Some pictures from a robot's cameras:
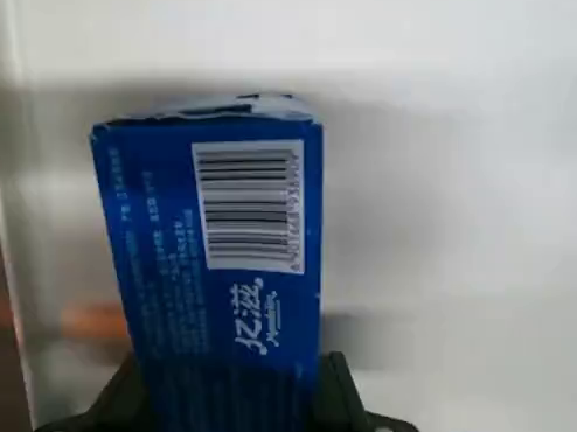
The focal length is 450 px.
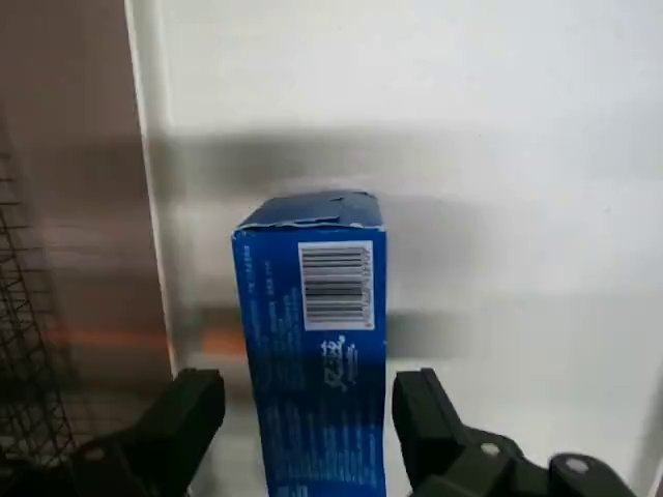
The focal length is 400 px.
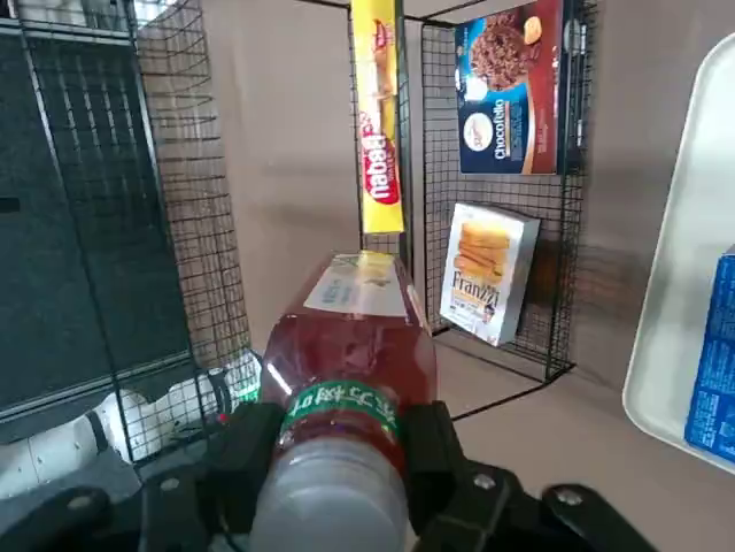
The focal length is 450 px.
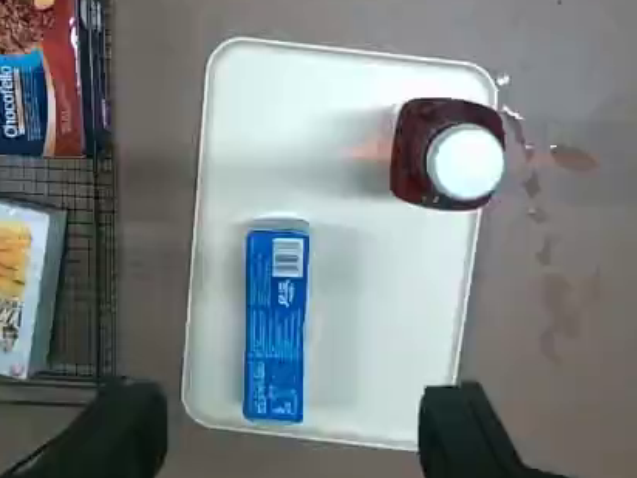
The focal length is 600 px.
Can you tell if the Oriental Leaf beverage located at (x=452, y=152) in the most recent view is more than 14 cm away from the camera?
yes

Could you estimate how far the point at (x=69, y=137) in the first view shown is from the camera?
Estimated at 16.3 cm.

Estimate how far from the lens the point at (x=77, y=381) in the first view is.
Roughly 19.7 cm.

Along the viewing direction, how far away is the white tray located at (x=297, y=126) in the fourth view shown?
The camera is 55.2 cm from the white tray located at (x=297, y=126) in the fourth view shown.

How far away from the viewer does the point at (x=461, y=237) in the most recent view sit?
56.6 cm or so.

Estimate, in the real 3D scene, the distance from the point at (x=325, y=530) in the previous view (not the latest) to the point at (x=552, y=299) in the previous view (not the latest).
Roughly 48.9 cm in a straight line.

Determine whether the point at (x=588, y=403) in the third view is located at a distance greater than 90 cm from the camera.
no

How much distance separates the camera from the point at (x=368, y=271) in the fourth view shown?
57.7 cm, roughly.

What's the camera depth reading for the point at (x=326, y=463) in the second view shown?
16.8 cm or so.

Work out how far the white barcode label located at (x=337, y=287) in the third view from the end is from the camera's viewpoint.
Around 14.1 cm.

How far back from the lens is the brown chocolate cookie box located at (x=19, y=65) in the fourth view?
Close to 49.3 cm.

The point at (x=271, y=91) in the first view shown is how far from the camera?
It's roughly 15.7 cm from the lens.

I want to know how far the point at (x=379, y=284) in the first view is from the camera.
Its depth is about 17.9 cm.

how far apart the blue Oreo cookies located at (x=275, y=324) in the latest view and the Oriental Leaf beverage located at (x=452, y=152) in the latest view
27.0 cm or so.

